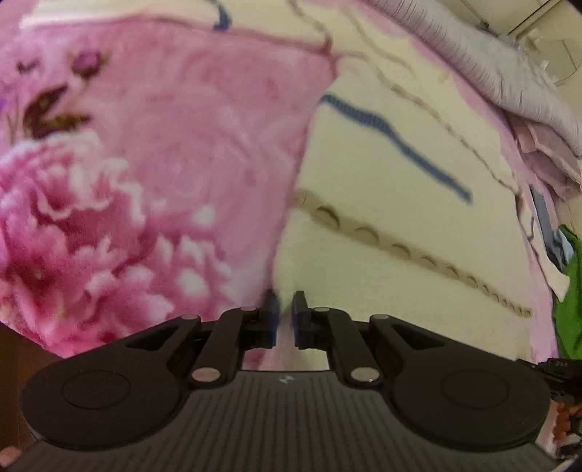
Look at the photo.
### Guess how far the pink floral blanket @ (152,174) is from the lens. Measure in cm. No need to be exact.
About 14 cm from the camera.

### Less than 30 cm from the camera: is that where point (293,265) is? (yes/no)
Yes.

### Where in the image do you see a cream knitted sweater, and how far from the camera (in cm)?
(393,203), 22 cm

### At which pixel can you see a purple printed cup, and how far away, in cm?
I'd need a view that shows the purple printed cup, and this one doesn't.

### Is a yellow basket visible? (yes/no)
No.

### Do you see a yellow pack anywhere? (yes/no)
No.

